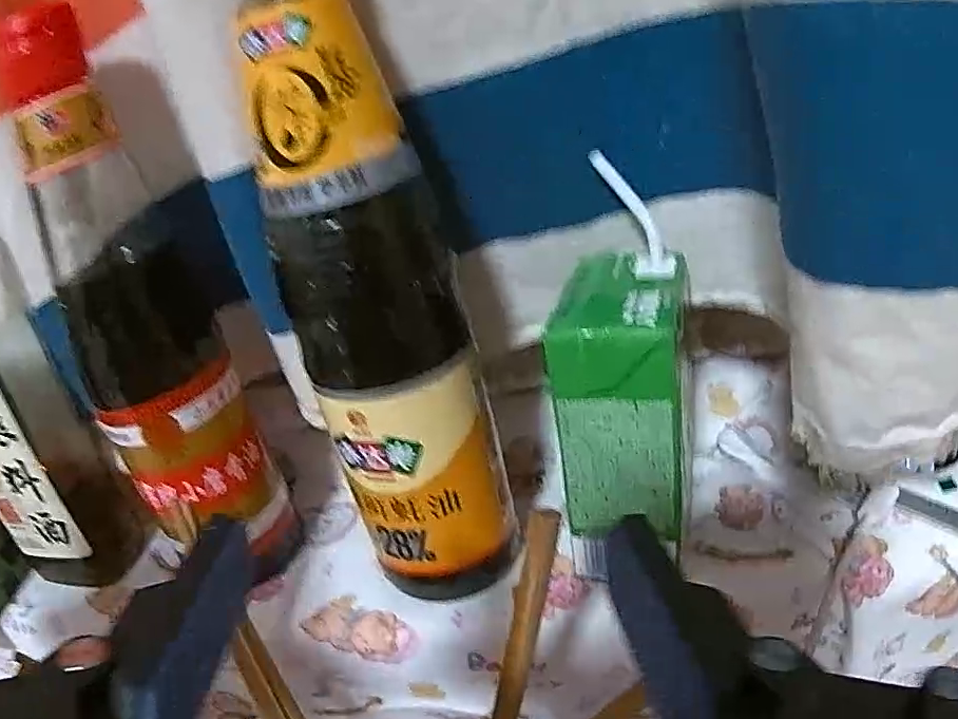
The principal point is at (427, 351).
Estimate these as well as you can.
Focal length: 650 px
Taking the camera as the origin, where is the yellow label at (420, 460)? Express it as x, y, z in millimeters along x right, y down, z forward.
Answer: (-3, 34, 210)
